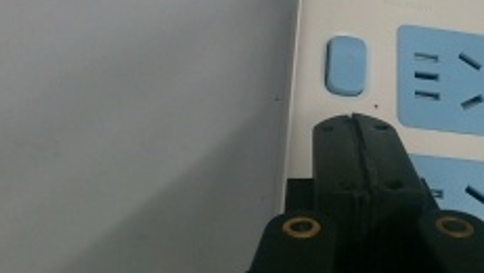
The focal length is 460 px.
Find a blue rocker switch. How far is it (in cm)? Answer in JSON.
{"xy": [346, 47], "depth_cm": 13.8}
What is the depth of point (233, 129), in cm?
15.6
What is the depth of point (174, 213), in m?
0.146
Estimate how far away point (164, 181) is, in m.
0.148
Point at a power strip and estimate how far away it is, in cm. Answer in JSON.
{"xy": [401, 55], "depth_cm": 14.3}
